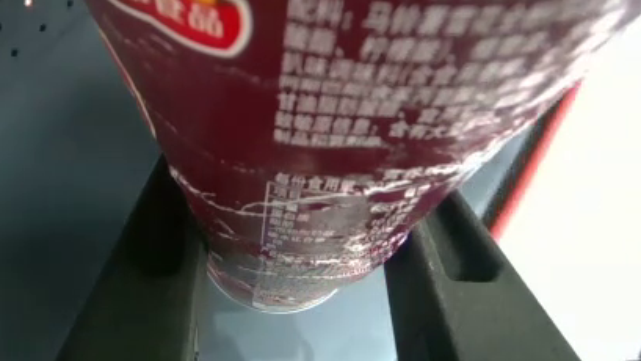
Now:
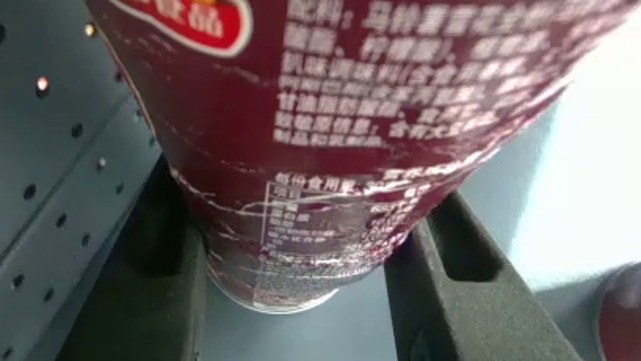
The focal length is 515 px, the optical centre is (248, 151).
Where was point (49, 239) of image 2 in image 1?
[19, 9]
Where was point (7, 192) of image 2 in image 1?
out of view
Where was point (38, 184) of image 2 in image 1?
out of view
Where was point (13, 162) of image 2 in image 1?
out of view
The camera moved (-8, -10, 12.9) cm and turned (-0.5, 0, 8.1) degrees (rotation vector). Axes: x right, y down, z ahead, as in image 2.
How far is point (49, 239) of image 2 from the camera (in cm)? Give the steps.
In image 1: (19, 9)
Lens distortion: small
With the camera's turn undone = (19, 9) rotated by (0.5, 0, -8.1) degrees = (0, 38)
Disparity in y = 38 - 239 = -201 px
Pixels from centre = 38 - 151 = -113 px
Depth = (focal length × move down - pixels from centre × move ahead) / disparity = (515 × (-10) - (-113) × 12.9) / (-201) = (-5150 - (-1457.7)) / (-201) = -3692.3 / (-201) = 18.4 cm
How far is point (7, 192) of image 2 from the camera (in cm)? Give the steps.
In image 1: out of view, so can't triangulate
Depth by eye ≈ 15.4 cm
